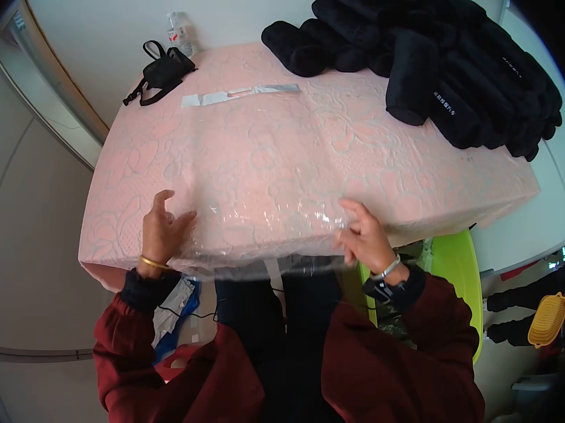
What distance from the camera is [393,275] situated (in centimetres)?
28.2

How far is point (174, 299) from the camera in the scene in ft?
2.938

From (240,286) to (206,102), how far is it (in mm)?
492

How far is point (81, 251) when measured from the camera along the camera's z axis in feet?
1.078

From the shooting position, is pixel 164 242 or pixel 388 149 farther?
pixel 388 149

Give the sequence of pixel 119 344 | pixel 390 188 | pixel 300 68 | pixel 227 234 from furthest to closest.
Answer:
1. pixel 300 68
2. pixel 390 188
3. pixel 227 234
4. pixel 119 344

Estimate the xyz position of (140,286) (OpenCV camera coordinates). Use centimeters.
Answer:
(-20.2, 10.8, 24.9)

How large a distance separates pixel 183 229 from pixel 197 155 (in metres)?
0.178

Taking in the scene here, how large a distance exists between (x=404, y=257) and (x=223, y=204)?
82.8 centimetres

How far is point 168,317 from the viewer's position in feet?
2.791

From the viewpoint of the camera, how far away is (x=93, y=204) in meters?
0.372

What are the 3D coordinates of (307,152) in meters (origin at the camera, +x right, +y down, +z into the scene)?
(0.052, -0.119, 0.423)

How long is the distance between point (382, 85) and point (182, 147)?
0.614m

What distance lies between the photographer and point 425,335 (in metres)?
0.249

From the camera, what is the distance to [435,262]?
0.846 meters

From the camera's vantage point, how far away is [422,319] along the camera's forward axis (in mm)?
258

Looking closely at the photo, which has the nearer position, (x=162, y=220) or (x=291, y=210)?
(x=162, y=220)

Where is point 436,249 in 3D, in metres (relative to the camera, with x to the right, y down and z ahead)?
(0.761, 0.175, 0.851)

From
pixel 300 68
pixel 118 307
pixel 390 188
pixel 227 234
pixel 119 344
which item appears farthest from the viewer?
pixel 300 68

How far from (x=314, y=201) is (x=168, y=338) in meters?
0.995

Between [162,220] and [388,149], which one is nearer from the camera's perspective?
[162,220]

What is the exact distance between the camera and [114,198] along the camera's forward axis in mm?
381

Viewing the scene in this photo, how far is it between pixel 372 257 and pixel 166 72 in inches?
31.40
